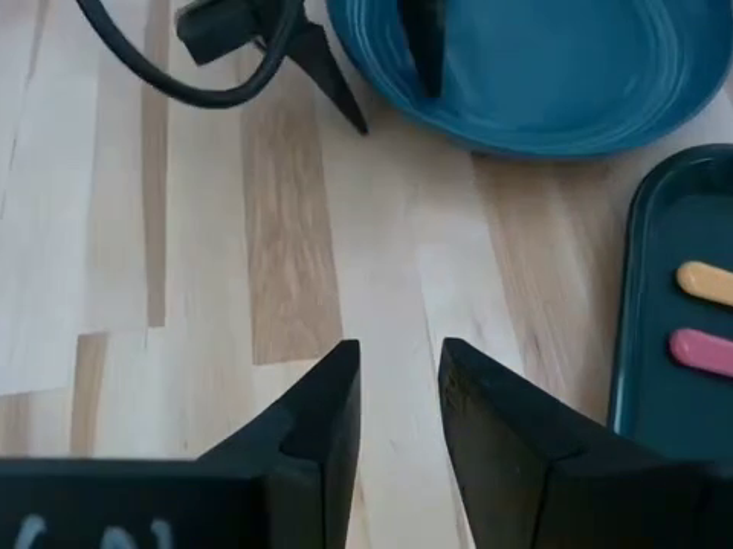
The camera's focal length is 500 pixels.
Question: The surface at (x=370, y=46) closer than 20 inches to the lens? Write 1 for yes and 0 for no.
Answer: 1

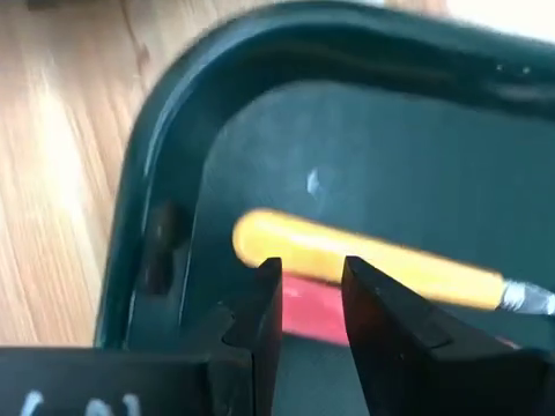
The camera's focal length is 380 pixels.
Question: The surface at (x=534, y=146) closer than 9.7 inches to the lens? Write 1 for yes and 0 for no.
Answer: 1

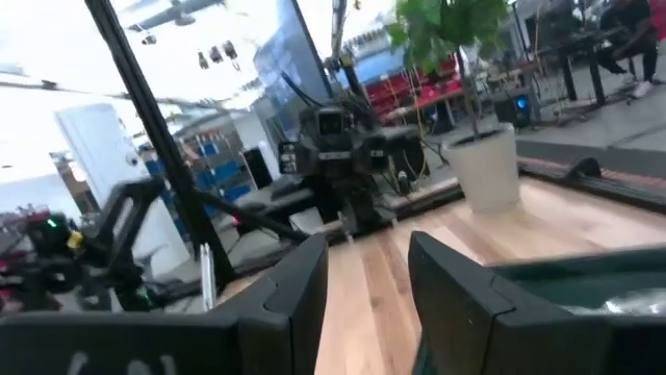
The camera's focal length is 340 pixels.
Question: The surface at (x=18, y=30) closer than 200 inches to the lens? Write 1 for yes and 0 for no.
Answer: 1

